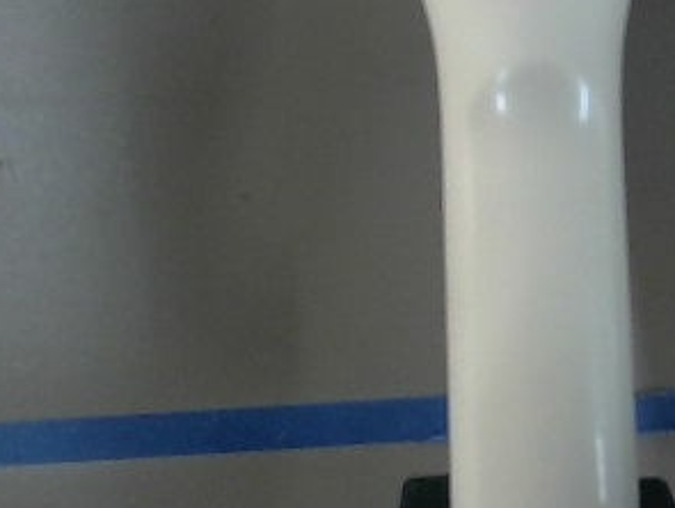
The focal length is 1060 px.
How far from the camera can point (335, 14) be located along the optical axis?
7.64 inches

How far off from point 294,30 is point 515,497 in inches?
3.99

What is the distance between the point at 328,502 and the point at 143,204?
74 mm

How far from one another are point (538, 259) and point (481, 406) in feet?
0.06

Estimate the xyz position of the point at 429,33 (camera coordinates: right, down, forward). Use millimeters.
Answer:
(17, -41, 192)

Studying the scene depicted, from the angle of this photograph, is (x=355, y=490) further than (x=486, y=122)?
Yes

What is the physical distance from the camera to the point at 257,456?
0.751 ft

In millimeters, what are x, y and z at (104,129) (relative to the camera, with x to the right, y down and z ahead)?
(-45, -24, 209)

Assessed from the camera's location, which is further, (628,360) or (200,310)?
(200,310)

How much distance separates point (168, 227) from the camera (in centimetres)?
21.4

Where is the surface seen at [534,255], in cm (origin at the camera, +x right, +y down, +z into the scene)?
(2.4, 0.0, 13.0)

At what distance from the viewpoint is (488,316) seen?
0.432 ft

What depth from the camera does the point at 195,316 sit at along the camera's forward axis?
0.22 meters

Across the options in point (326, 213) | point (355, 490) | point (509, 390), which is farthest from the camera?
point (355, 490)

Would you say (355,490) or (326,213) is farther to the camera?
(355,490)

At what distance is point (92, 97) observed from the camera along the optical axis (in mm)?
207

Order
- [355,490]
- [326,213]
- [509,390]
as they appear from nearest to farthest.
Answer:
[509,390]
[326,213]
[355,490]

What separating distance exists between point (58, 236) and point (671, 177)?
0.396ft

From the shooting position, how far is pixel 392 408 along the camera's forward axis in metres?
0.22

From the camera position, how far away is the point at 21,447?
0.777 ft

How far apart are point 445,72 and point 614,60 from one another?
0.074 feet

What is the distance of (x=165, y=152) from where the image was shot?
209 millimetres
